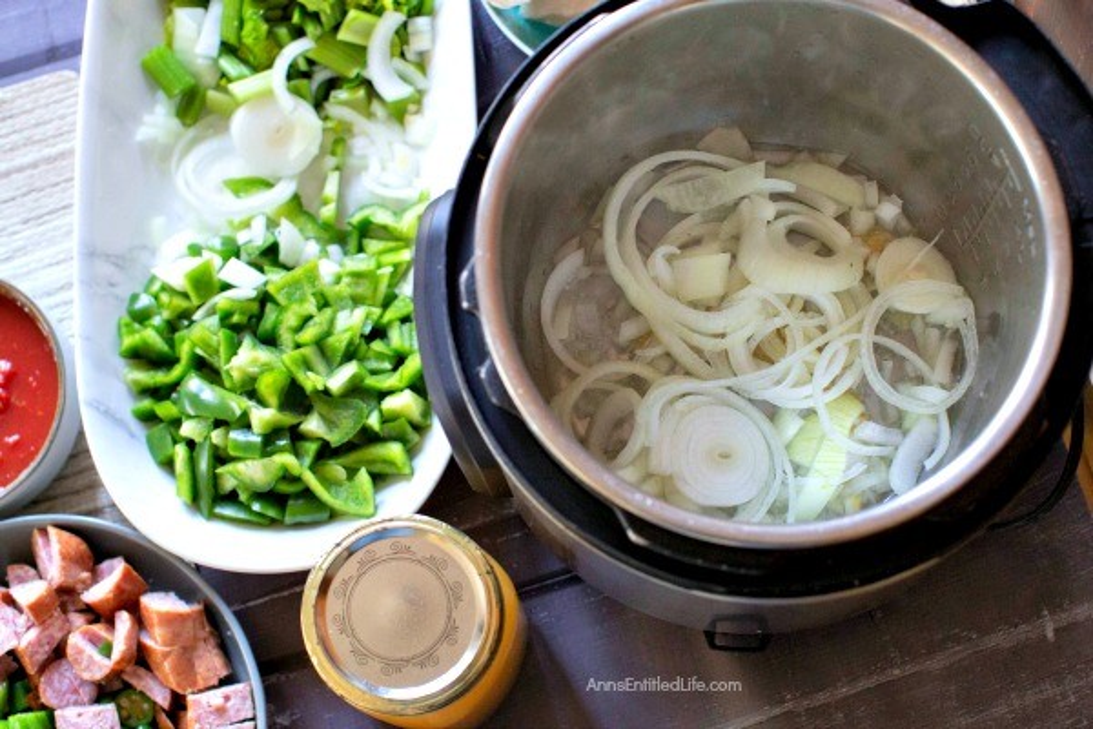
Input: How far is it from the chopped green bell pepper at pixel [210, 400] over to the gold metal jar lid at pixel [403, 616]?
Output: Roughly 144 mm.
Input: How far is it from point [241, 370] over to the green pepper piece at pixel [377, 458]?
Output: Roughly 74 mm.
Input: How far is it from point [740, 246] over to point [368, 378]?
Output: Roughly 179 mm.
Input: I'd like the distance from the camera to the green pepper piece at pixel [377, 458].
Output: Roughly 780 mm.
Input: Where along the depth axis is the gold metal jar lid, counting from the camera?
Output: Roughly 715 mm.
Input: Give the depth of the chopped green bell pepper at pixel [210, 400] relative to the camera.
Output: Roughly 782 mm.
